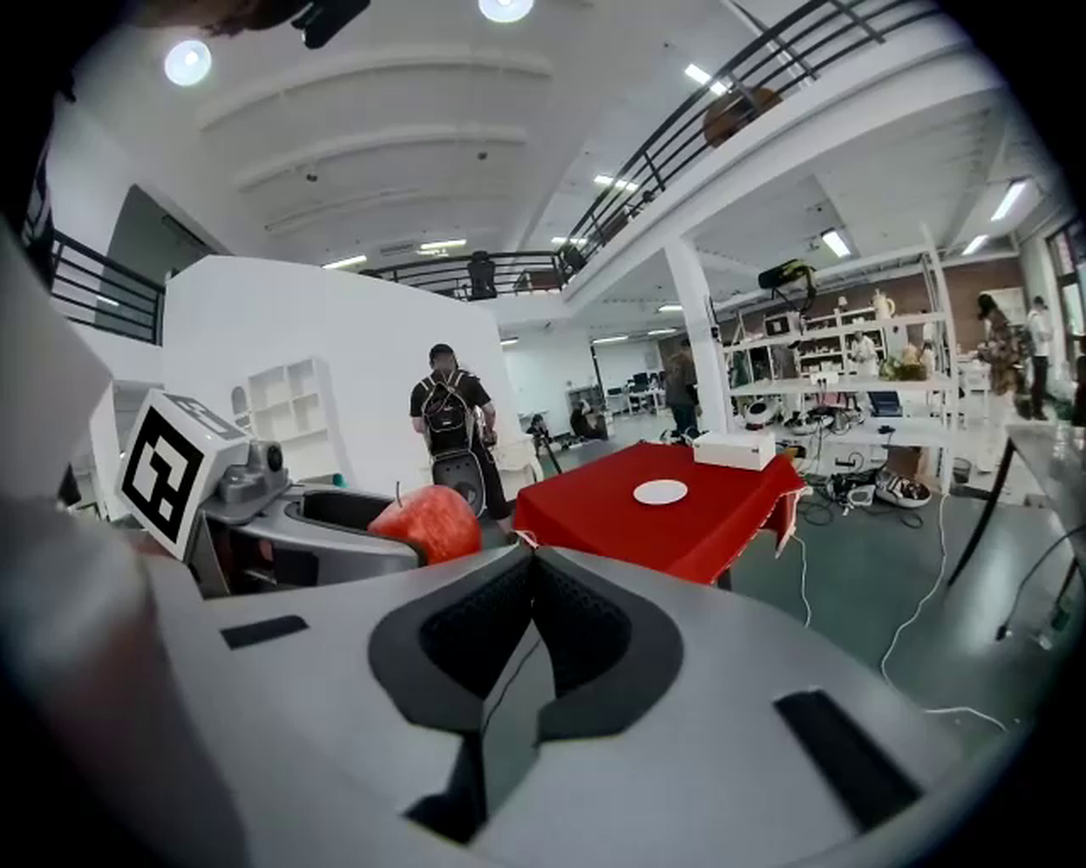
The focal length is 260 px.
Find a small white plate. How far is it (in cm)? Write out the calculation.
Pixel: (660, 494)
Edges: (633, 493), (686, 493)
Apparent span = 686 - 633 = 53 px
Actual span: about 15.2 cm
Depth = focal length * actual span / apparent span = 260 * 15.2 / 53 = 74.6 cm
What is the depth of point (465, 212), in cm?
504.9
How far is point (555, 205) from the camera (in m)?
5.490
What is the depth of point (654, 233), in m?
2.283
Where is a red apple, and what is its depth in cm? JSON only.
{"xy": [428, 526], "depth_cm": 15.1}
